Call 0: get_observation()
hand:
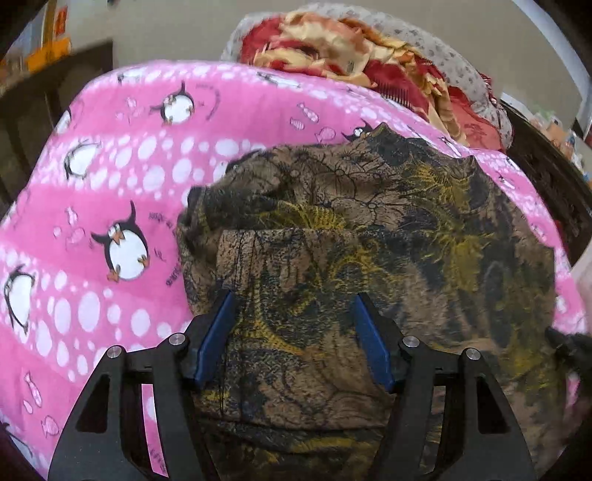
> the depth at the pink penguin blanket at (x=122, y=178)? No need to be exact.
roughly 14 cm
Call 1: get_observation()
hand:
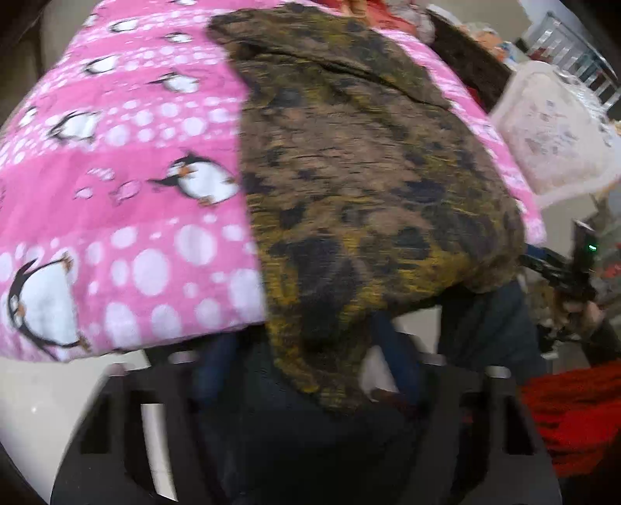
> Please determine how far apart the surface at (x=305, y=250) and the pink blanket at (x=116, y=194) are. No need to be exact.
roughly 11 cm
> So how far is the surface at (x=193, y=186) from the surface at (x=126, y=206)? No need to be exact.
roughly 4 cm
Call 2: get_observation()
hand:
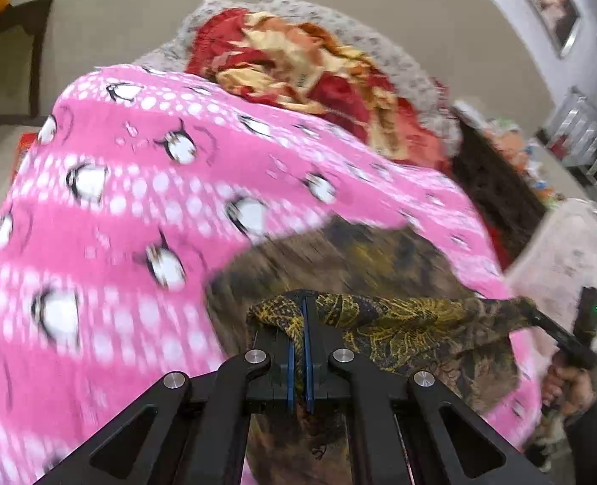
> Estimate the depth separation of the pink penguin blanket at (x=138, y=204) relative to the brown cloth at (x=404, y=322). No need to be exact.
roughly 9 cm
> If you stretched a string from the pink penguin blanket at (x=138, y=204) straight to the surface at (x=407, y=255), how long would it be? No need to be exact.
roughly 35 cm
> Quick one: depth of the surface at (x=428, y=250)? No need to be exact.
roughly 40 cm
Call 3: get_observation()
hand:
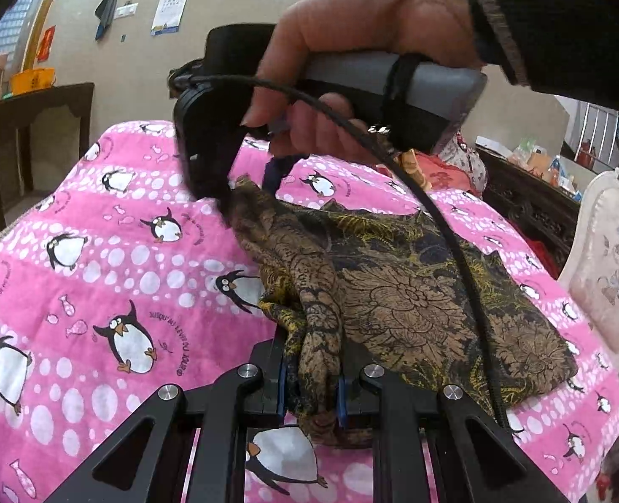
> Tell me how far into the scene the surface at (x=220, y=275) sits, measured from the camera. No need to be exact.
roughly 21 cm
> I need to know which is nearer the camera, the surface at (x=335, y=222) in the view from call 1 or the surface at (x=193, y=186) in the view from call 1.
the surface at (x=193, y=186) in the view from call 1
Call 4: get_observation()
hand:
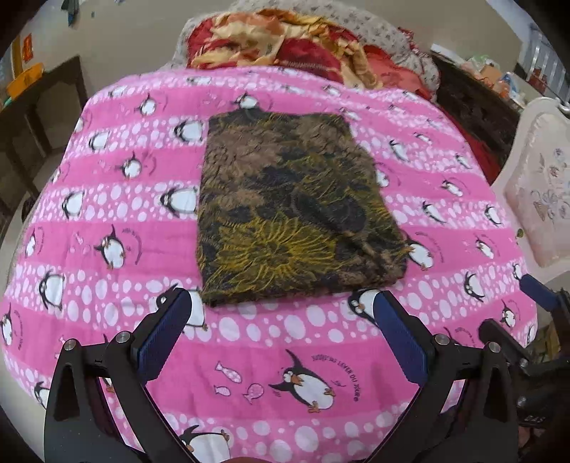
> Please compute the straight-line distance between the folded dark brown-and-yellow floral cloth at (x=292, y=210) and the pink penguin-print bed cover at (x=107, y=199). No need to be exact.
roughly 25 cm
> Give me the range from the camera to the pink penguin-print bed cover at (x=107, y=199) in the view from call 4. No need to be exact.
roughly 23 cm
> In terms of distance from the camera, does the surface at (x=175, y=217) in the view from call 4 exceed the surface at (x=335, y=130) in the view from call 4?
no
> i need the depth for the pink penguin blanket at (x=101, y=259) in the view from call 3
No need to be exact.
roughly 17 cm
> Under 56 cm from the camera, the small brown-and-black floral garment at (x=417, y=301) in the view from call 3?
yes
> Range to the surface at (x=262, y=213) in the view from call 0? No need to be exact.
roughly 14 cm
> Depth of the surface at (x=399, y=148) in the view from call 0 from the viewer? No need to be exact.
roughly 17 cm
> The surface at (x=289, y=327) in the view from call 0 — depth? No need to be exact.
roughly 11 cm
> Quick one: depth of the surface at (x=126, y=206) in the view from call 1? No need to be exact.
roughly 10 cm
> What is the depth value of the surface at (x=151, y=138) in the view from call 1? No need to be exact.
roughly 13 cm
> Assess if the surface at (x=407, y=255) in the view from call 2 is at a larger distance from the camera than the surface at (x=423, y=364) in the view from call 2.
yes
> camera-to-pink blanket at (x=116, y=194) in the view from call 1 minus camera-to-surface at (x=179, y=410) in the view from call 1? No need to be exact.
roughly 5 cm
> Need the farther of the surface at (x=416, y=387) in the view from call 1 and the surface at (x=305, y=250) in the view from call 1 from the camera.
the surface at (x=305, y=250) in the view from call 1
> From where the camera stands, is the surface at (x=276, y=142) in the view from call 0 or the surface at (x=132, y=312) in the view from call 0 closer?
the surface at (x=132, y=312) in the view from call 0
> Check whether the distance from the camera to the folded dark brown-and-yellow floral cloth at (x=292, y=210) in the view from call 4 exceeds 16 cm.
yes
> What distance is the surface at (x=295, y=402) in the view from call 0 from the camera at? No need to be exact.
roughly 8 cm
